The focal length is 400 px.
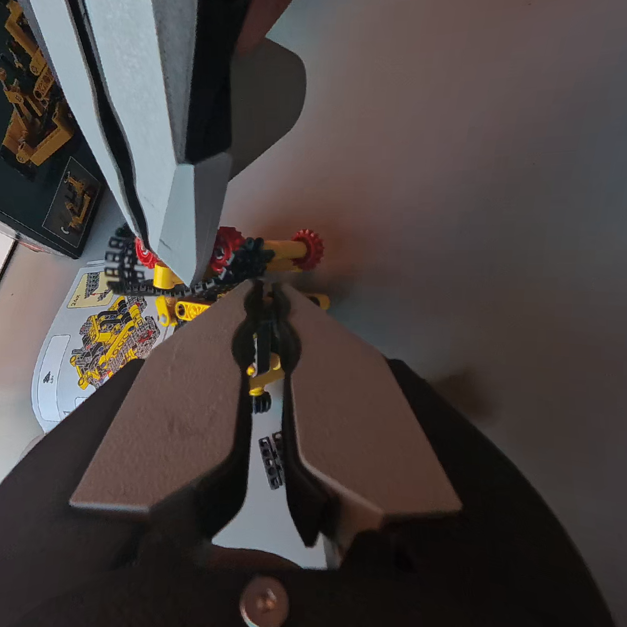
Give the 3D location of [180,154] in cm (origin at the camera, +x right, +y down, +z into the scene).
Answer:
(-3.0, -3.5, 8.7)

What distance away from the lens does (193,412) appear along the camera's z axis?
0.079 m

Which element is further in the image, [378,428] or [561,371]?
[561,371]

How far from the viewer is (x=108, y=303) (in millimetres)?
240

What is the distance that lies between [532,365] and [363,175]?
12.1cm

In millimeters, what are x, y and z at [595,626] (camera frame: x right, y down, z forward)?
(35, 40, 55)

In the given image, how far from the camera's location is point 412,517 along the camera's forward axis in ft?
0.213

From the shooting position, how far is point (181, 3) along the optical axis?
64 millimetres

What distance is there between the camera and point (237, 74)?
0.343 feet

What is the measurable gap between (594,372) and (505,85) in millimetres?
139

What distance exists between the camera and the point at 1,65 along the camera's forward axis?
204 millimetres

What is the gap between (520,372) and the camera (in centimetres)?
16.4

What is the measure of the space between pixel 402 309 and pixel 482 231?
4.8 cm

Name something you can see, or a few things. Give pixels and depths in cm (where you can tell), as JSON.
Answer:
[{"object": "red toothed gear wheel", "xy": [309, 246], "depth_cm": 17.5}, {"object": "yellow-and-black brick vehicle model", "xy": [259, 366]}, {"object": "pale table", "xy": [518, 204], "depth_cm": 18.5}]

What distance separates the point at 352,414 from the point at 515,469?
2.9cm

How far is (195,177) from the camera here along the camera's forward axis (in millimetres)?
94

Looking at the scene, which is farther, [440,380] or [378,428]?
[440,380]
